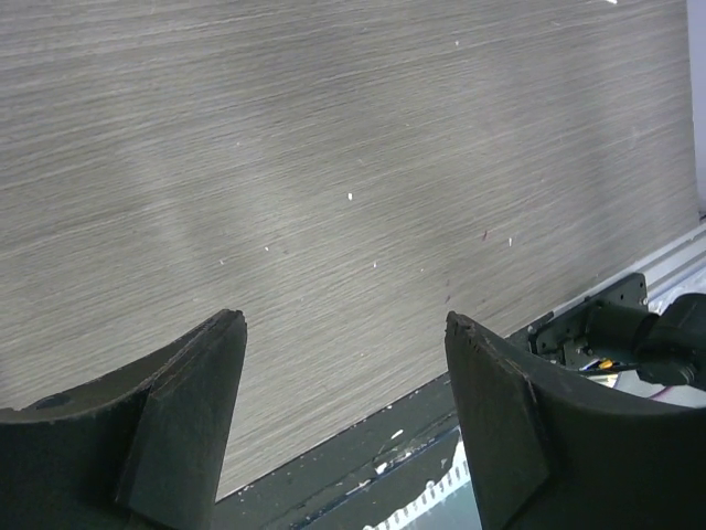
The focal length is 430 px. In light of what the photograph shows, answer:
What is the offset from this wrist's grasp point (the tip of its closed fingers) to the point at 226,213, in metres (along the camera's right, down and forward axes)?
(-0.088, -0.057, 0.162)

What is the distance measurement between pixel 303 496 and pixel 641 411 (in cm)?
35.8

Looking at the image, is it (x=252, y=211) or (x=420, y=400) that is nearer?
(x=252, y=211)

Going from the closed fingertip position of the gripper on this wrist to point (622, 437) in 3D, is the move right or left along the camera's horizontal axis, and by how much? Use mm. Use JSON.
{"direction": "right", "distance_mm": 37}

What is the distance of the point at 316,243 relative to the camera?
0.34 m

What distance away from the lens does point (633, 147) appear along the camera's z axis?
0.52 meters

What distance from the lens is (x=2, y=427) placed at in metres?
0.04

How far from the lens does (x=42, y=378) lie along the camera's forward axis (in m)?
0.27

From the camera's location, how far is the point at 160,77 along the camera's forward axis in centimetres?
28.2

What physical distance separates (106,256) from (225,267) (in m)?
0.08

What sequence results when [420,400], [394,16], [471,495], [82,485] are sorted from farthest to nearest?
[471,495], [420,400], [394,16], [82,485]

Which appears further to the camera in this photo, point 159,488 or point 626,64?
point 626,64

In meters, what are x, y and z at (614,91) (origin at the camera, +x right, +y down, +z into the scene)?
(0.298, -0.201, 0.489)

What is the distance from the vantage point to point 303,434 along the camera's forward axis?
359 millimetres

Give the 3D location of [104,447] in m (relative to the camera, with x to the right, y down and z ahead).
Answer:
(-0.037, 0.027, 0.064)

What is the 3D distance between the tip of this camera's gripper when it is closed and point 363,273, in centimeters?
21.9

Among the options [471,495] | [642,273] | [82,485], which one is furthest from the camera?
[642,273]

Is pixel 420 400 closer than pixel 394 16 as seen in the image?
No

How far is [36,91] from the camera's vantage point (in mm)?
253

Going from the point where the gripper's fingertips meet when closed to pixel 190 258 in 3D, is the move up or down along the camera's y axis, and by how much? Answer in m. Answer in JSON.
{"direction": "up", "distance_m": 0.024}

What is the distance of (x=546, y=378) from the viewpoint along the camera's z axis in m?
0.09

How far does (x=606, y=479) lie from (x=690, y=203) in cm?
68.9

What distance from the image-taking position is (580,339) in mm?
492

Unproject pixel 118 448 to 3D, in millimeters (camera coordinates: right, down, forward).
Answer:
(-37, 29, 68)

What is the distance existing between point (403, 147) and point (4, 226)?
0.29 m

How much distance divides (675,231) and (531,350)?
0.30 metres
